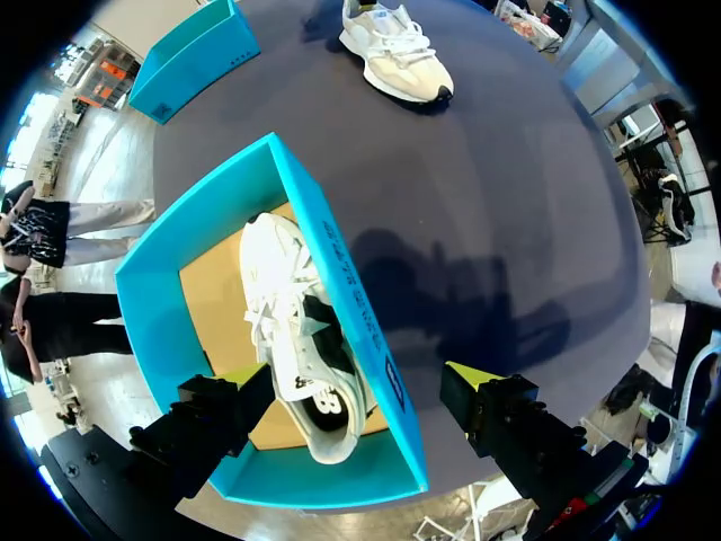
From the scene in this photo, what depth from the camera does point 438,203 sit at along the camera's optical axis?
0.29 meters

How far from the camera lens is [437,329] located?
11.59 inches

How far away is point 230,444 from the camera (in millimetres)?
57

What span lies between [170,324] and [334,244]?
0.958ft

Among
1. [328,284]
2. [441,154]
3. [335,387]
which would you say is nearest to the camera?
[328,284]

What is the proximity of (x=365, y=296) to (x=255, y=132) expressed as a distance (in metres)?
0.32

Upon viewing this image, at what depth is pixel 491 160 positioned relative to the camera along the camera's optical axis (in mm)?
281

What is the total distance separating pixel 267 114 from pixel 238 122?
0.06 meters

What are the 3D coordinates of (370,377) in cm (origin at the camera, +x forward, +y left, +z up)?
(16.3, -0.8, -7.4)

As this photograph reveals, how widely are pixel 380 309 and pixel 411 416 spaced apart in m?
0.14

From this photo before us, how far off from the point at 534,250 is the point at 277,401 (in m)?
0.45

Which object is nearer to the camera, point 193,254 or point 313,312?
point 313,312

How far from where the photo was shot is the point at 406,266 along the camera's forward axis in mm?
298

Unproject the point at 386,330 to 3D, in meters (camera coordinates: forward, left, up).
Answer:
(0.301, -0.036, -0.071)

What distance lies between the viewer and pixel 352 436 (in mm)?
205

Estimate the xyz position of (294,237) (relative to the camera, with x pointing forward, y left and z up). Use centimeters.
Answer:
(24.6, 6.9, 4.1)

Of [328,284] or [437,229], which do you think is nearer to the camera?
[328,284]

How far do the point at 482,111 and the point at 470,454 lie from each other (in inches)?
22.58

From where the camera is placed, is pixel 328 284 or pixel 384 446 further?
pixel 384 446

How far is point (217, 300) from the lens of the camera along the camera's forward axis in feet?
1.06

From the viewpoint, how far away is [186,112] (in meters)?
0.34

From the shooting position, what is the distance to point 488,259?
28.6 centimetres

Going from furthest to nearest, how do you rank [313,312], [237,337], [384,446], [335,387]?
[237,337], [384,446], [313,312], [335,387]
